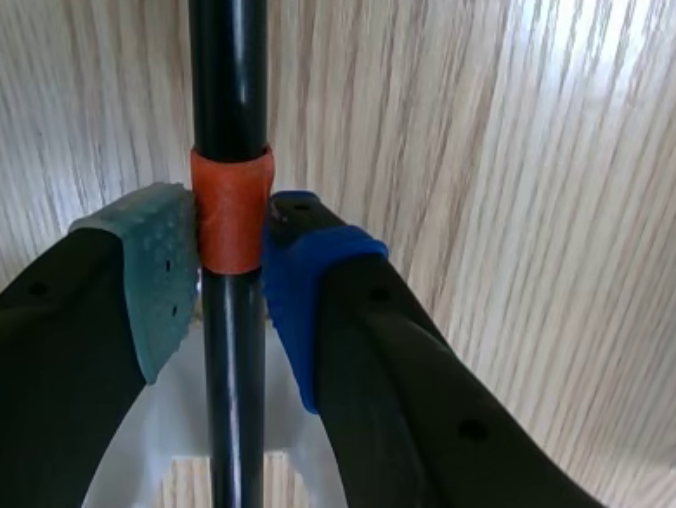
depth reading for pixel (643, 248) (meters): 0.164
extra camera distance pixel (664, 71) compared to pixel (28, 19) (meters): 0.022
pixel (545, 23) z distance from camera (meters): 0.124
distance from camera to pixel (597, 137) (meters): 0.142
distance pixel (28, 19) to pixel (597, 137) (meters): 0.113
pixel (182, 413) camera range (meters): 0.141
